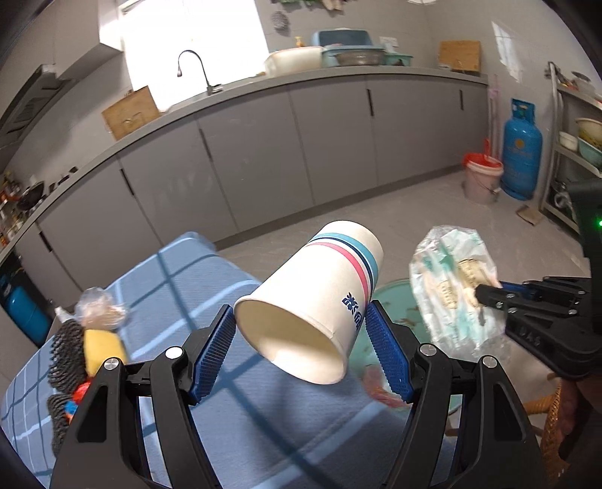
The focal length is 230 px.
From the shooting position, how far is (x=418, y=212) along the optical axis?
3.809 feet

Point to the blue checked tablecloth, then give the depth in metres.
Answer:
(180,285), 0.308 metres

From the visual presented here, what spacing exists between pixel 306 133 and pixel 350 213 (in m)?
0.505

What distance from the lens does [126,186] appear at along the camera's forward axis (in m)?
0.879

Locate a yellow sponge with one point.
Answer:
(101, 345)

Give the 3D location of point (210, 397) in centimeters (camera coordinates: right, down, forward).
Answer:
(-8.1, 14.0, 17.2)

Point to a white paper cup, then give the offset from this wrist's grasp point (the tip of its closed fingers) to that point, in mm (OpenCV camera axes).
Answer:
(312, 301), offset (6, -13, -38)

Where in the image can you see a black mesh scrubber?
(67, 345)

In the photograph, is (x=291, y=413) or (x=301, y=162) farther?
(x=301, y=162)

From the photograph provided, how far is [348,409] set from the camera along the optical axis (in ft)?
0.471

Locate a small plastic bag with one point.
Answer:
(98, 305)

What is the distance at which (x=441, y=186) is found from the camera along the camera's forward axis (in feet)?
4.334

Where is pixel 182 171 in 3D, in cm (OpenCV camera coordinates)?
(-53.8, -35.0, 94.6)

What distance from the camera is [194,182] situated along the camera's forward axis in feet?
3.261

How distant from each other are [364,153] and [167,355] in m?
1.286

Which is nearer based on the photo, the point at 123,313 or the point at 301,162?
the point at 123,313

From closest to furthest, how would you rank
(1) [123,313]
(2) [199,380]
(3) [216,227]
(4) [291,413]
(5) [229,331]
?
(2) [199,380] → (5) [229,331] → (4) [291,413] → (1) [123,313] → (3) [216,227]

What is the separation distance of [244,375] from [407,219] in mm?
1164

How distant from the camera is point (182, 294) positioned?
0.293 meters

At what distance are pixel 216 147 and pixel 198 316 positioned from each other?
0.902 meters

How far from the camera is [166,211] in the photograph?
1.026 metres

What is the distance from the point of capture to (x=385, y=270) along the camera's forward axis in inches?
35.92
